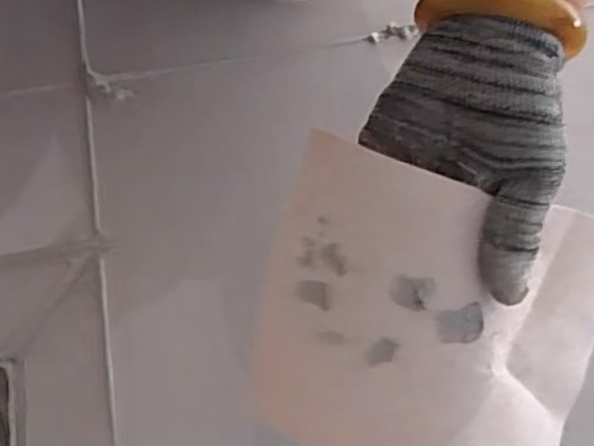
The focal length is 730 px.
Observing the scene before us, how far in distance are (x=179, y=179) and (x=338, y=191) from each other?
0.191 metres

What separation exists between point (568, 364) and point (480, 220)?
9.5 centimetres

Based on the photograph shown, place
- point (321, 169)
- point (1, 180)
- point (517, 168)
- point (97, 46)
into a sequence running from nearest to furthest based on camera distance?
point (517, 168), point (321, 169), point (97, 46), point (1, 180)

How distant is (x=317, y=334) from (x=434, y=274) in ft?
0.196

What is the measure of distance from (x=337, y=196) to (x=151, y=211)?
0.638ft

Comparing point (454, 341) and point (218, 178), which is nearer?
point (454, 341)

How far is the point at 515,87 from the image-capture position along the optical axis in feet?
0.957

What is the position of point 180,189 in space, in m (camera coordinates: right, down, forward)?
(-0.077, -0.023, 0.484)

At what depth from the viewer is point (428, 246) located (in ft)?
1.020

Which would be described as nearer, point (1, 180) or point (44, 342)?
point (44, 342)

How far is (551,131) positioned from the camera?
0.950ft

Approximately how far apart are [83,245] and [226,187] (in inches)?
3.95

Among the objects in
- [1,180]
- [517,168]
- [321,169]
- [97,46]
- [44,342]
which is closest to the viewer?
[517,168]

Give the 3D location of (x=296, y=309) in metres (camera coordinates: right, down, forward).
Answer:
(0.000, 0.039, 0.336)

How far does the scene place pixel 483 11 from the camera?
0.300 m

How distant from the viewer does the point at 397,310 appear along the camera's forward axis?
31.4 cm

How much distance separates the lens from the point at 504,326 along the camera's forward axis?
0.329 meters

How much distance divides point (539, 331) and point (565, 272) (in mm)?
30

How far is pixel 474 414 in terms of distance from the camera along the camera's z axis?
0.326 metres

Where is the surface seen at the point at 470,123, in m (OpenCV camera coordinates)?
(0.072, -0.041, 0.300)

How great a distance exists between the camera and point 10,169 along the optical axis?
2.846 feet

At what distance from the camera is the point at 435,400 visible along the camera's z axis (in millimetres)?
321

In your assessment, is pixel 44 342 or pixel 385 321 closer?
pixel 385 321
